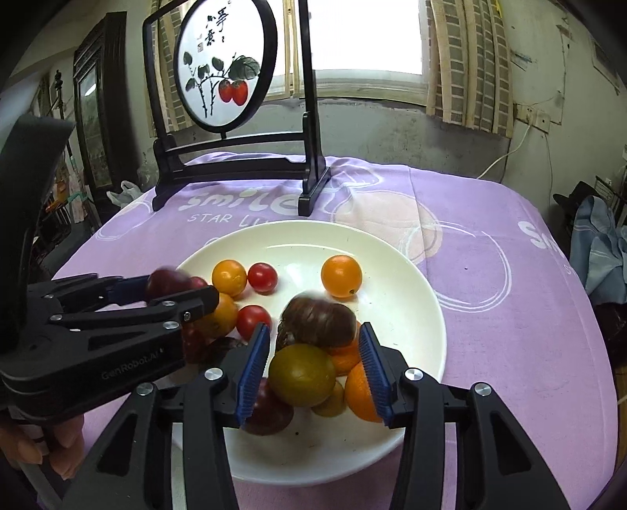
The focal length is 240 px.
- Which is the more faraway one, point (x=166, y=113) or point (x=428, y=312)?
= point (x=166, y=113)
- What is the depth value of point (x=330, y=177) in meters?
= 0.437
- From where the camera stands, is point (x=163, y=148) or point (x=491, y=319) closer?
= point (x=491, y=319)
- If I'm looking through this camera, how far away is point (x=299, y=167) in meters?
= 0.378
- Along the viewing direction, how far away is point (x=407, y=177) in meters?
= 0.398
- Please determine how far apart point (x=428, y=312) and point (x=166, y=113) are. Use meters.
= 1.190
